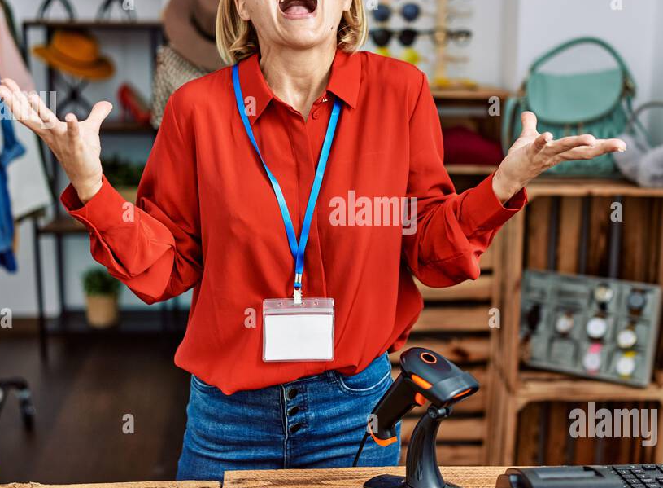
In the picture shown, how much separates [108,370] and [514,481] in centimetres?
372

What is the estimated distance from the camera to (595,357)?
9.27 feet

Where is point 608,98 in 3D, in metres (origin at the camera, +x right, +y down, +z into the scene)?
(0.92, -0.48, 2.89)

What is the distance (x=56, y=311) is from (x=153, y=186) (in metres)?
4.11

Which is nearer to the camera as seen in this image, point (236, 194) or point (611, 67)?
point (236, 194)

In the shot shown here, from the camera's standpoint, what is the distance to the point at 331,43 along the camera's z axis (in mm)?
1642

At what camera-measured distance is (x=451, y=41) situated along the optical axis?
11.0 feet

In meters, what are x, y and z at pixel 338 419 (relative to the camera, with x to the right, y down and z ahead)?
(0.01, 0.32, 1.58)

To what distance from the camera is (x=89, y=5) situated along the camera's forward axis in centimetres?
518

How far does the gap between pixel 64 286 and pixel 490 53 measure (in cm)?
321

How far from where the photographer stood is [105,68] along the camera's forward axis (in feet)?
16.4

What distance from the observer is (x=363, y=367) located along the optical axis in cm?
159

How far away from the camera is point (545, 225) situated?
2.94 metres

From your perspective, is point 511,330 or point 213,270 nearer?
point 213,270

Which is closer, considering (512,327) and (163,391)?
(512,327)

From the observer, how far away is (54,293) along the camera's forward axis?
547 centimetres

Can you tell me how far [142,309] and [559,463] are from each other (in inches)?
122

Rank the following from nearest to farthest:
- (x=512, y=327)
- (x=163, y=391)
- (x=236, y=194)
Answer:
(x=236, y=194) < (x=512, y=327) < (x=163, y=391)

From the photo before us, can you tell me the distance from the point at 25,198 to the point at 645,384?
2409 mm

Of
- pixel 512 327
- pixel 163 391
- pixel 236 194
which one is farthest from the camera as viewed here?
pixel 163 391

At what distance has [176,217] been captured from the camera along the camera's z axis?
5.34ft

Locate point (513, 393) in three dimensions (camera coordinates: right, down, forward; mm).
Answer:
(588, 481, 2819)

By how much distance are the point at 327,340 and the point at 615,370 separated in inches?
63.1
